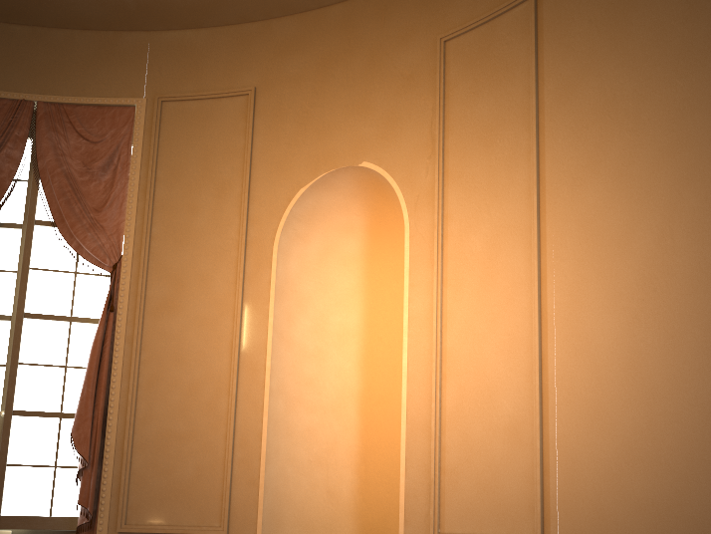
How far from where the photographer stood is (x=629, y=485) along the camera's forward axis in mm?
3484

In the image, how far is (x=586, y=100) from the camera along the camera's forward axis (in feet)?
13.6

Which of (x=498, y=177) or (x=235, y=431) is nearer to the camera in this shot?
(x=498, y=177)

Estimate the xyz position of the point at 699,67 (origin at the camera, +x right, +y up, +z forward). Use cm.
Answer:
(135, 78, 346)

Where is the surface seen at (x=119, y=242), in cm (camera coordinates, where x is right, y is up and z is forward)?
(-151, 15, 578)

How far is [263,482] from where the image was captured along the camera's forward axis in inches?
199

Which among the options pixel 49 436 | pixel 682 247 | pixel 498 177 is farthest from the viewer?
pixel 49 436

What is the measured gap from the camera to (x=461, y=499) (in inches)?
169

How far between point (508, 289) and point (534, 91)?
1.01m

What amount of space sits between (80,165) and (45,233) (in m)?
0.50

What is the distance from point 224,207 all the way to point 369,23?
1.45 m

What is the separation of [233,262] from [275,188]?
1.73 ft

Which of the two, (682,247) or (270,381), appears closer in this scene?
(682,247)

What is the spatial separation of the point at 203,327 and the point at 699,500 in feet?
10.7

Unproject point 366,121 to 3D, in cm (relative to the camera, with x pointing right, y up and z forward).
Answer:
(7, 87, 536)

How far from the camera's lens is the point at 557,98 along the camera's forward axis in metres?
4.34

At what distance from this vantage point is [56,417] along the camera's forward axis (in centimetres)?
561

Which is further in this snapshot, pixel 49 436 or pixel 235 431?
pixel 49 436

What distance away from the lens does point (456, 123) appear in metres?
4.91

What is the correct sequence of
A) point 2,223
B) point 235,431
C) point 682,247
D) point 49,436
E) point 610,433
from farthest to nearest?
1. point 2,223
2. point 49,436
3. point 235,431
4. point 610,433
5. point 682,247

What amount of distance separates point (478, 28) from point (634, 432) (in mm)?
2489

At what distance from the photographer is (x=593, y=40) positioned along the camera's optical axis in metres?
4.18

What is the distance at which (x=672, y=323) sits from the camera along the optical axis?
340 centimetres
